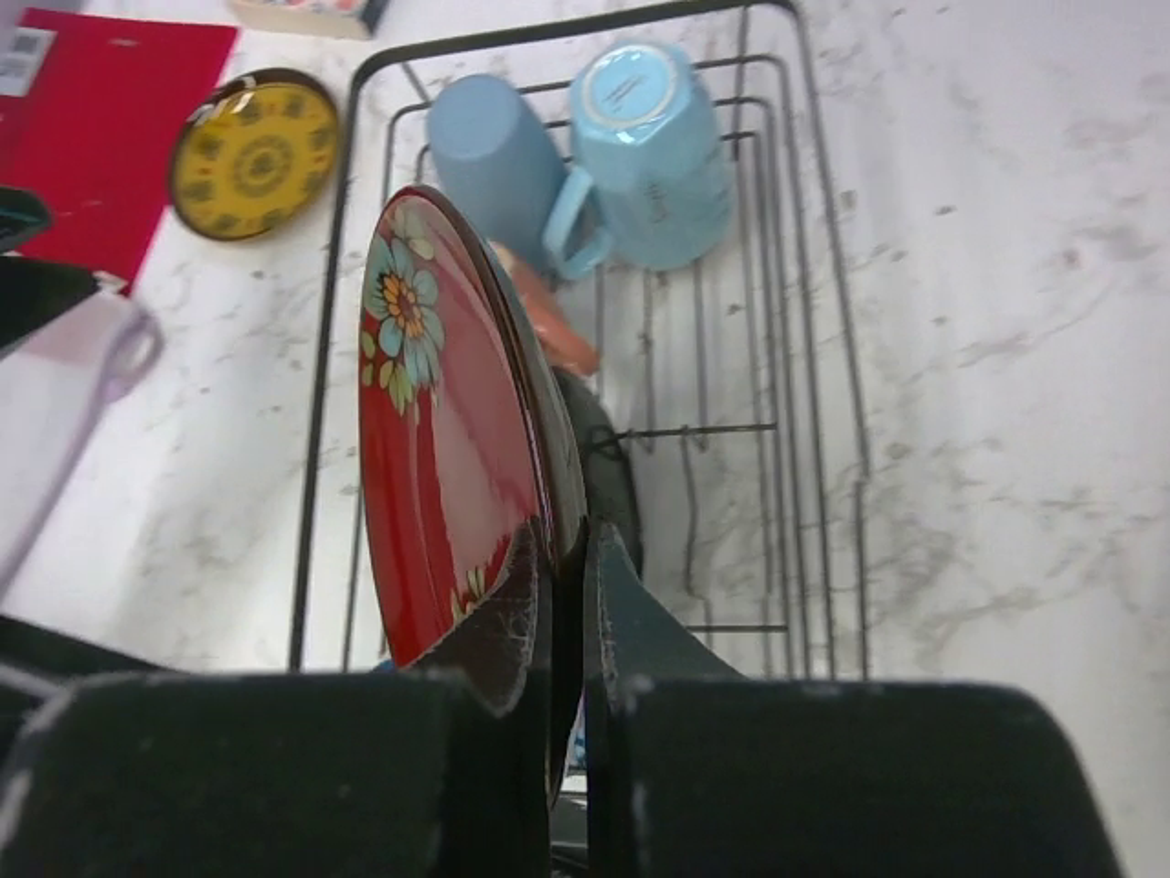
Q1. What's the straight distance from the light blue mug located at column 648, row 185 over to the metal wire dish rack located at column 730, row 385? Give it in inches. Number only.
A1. 5.1

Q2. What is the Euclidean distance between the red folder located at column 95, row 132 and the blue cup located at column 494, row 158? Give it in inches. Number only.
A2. 18.1

